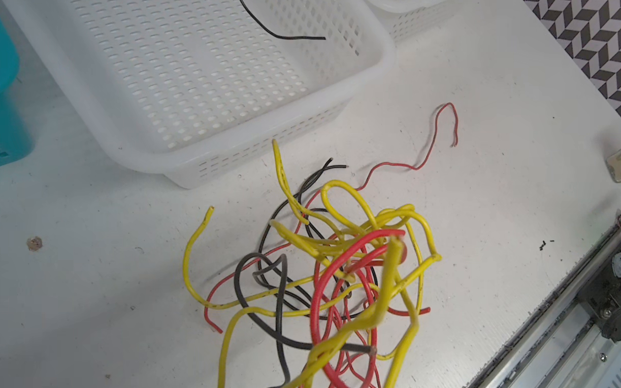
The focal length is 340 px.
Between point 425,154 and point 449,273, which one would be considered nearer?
point 449,273

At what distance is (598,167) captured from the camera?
0.472 metres

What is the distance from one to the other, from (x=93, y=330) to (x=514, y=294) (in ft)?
1.386

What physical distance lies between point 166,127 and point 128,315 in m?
0.179

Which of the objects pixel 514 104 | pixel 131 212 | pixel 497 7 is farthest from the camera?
pixel 497 7

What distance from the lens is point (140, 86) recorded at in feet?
1.339

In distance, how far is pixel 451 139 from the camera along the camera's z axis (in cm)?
45.6

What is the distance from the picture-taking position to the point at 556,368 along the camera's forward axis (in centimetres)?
33.7

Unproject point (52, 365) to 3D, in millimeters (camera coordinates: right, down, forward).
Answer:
(-192, 124, 285)

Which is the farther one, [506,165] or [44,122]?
[506,165]

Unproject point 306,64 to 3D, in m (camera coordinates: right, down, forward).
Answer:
(0.002, -0.145, 0.444)

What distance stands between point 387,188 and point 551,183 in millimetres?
254

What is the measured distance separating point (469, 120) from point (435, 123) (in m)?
0.058

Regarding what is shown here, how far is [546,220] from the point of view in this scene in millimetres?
420

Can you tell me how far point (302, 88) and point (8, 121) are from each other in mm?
269

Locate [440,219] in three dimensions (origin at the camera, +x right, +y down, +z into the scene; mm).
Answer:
(163, 30, 400)

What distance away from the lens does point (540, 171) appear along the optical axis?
45.3 centimetres

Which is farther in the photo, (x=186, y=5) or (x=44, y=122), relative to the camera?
(x=186, y=5)

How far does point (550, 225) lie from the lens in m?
0.418

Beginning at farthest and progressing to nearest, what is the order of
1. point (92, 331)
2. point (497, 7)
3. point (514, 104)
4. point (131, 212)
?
point (497, 7), point (514, 104), point (131, 212), point (92, 331)

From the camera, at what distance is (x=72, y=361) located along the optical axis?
0.287m

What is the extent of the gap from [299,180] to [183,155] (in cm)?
14.7

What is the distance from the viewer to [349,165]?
41.5 cm
